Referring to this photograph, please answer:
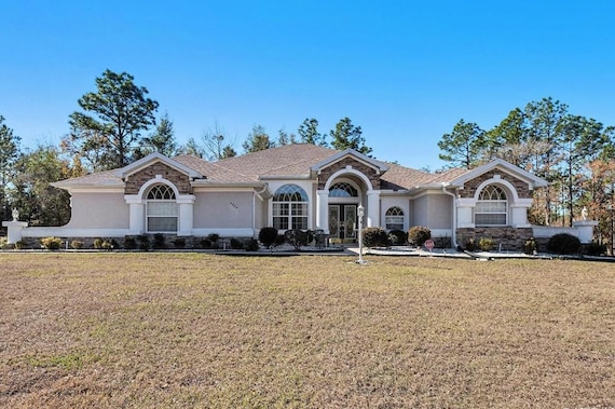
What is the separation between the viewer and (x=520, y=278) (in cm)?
1168

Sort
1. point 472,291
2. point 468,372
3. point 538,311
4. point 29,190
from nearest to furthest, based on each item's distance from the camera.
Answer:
point 468,372, point 538,311, point 472,291, point 29,190

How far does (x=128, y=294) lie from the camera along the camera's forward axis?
864 centimetres

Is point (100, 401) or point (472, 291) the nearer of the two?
point (100, 401)

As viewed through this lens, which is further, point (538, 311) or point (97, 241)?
point (97, 241)

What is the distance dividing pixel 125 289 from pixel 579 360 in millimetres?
9185

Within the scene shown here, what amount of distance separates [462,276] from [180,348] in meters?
9.17

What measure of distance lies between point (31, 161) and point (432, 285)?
38271mm

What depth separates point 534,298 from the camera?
910cm

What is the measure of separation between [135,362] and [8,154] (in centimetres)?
4531

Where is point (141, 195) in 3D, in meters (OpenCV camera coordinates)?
(-8.59, -0.45, 18.81)

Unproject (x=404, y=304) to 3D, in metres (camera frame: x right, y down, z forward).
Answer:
(2.11, 2.20, 8.19)

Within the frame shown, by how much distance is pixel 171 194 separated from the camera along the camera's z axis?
1927cm

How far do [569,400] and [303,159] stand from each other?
21.3 meters

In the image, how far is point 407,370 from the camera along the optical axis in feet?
16.6

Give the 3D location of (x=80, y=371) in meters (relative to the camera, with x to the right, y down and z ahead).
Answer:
(-3.04, 2.23, 4.89)

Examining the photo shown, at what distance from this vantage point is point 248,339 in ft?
19.7

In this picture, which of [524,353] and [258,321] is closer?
[524,353]

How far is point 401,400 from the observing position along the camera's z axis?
4345mm

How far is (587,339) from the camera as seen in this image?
639 cm

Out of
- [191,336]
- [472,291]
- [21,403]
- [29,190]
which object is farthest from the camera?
[29,190]

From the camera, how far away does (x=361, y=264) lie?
45.0 ft

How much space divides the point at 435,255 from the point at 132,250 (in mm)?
14378
